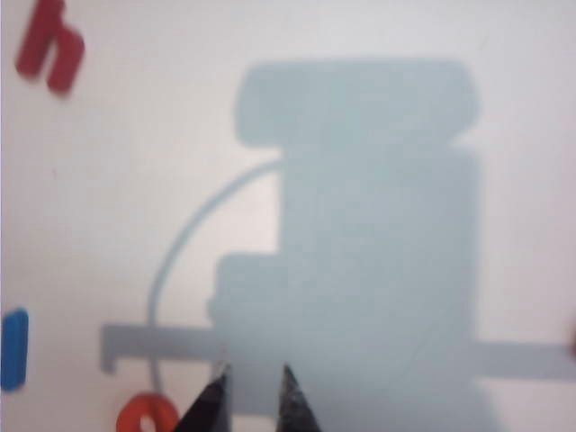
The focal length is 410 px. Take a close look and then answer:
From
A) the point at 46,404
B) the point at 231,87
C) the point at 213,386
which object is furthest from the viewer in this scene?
the point at 46,404

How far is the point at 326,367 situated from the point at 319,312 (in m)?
0.021

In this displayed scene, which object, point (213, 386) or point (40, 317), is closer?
point (213, 386)

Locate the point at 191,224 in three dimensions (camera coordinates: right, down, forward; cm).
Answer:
(-3.8, 0.4, 15.4)

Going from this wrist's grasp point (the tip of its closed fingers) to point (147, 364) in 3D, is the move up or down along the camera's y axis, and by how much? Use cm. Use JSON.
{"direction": "down", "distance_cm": 2.1}

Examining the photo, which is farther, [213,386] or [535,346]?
[535,346]

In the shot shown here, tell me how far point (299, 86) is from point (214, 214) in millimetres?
56

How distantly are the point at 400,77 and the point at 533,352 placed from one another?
0.356 feet

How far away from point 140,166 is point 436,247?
0.113 m

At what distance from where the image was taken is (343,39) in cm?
14.1

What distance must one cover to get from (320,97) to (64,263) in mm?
117

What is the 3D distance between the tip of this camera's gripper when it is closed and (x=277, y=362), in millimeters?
64

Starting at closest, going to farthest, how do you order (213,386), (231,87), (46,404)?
(213,386), (231,87), (46,404)

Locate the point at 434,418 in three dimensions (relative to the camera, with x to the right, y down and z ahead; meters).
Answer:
(0.053, 0.076, 0.153)

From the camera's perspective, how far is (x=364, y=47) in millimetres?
141

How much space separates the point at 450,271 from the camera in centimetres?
14.7

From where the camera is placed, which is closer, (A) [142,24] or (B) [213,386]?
(B) [213,386]

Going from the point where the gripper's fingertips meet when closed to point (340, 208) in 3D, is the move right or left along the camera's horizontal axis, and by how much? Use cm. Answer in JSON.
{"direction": "right", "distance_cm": 2.6}

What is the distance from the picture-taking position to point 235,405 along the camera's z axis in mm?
160

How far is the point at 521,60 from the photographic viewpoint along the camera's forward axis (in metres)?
0.136

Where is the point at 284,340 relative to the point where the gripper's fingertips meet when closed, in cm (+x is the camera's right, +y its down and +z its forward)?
(0.6, 1.1, 6.0)

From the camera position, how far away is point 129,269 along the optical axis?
0.158 m

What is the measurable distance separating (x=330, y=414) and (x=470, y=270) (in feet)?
0.246

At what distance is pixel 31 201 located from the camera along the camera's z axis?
15.9cm

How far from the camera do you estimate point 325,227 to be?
14.9cm

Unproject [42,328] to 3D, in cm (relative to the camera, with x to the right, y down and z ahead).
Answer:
(-10.0, 4.5, 16.4)

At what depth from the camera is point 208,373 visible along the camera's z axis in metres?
0.159
